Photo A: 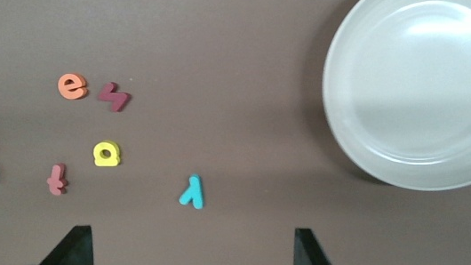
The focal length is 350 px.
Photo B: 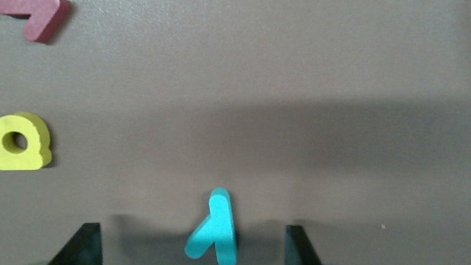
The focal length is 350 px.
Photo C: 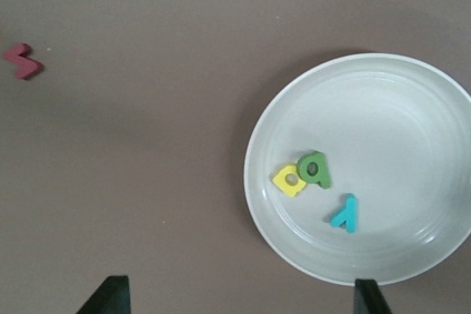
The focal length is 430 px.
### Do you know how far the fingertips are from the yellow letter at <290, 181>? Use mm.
Approx. 206 mm

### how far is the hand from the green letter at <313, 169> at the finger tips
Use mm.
Approx. 204 mm

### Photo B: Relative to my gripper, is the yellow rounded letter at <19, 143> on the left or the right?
Left

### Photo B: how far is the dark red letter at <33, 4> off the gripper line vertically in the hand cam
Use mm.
Up 105 mm

